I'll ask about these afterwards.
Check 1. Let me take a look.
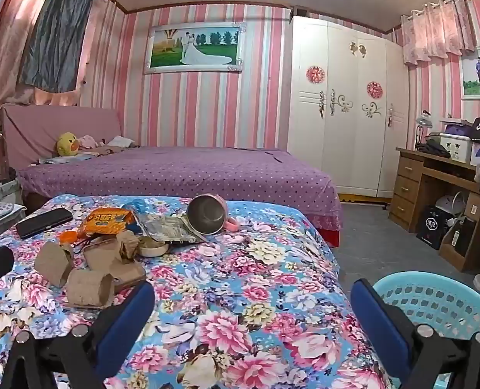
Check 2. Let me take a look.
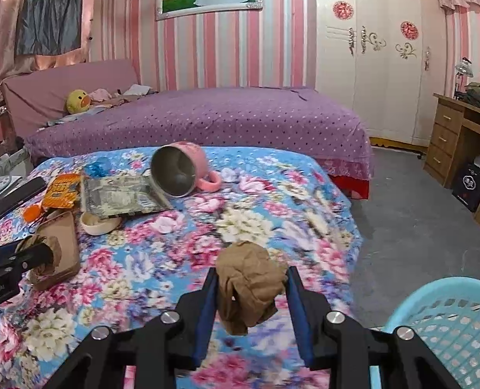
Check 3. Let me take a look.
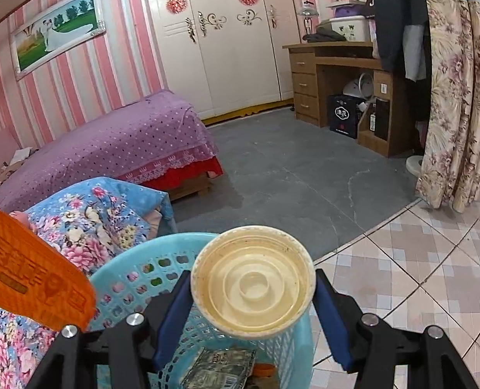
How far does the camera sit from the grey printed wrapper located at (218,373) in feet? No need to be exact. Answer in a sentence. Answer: I'd estimate 1 ft.
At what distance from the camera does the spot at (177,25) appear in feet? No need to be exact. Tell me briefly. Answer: About 6 ft from the camera.
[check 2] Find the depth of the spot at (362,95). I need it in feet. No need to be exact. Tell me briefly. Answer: Roughly 7 ft.
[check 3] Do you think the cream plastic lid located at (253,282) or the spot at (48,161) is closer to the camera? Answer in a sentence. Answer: The cream plastic lid located at (253,282) sits closer.
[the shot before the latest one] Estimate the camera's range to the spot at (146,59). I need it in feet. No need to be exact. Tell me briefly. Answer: Roughly 9 ft.
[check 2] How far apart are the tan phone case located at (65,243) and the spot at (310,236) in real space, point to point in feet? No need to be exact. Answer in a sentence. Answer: I get 1 ft.
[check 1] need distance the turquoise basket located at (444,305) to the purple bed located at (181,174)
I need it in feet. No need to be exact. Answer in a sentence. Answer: That's roughly 4 ft.
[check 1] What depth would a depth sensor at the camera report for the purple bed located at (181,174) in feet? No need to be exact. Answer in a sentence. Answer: It's about 4 ft away.
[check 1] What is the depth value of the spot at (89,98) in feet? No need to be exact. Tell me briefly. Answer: Approximately 8 ft.
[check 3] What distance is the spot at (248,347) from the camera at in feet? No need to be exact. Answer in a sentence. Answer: I'd estimate 1 ft.
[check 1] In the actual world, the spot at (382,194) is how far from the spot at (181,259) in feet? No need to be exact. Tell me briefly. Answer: Roughly 9 ft.
